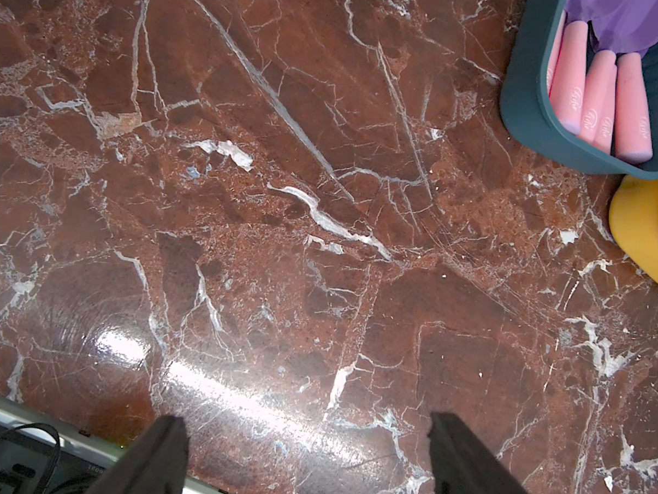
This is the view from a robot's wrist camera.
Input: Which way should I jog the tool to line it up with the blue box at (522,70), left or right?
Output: Right for the blue box at (522,70).
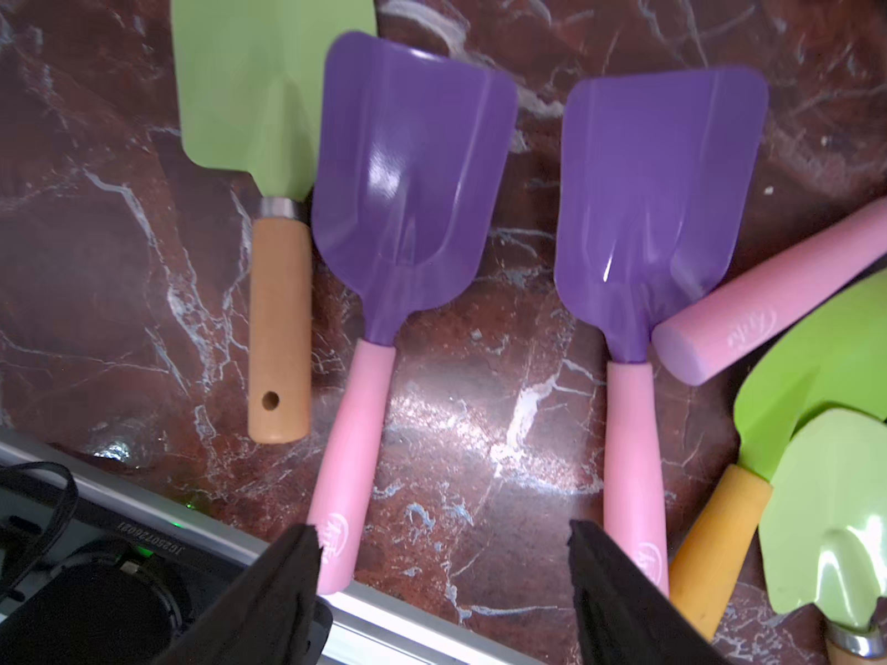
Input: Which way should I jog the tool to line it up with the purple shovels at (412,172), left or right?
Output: Left for the purple shovels at (412,172).
